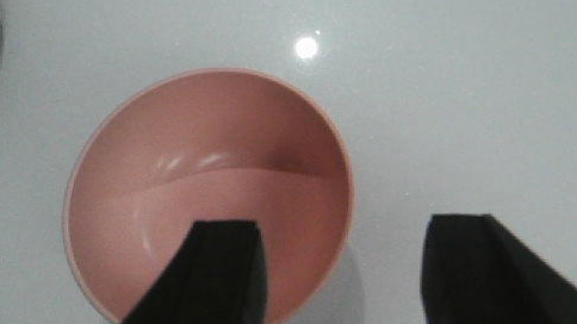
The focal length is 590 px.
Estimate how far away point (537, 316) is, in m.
0.08
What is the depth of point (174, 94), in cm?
30.0
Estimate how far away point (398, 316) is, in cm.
30.5
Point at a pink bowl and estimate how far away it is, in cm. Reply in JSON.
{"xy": [209, 144], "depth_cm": 32.3}
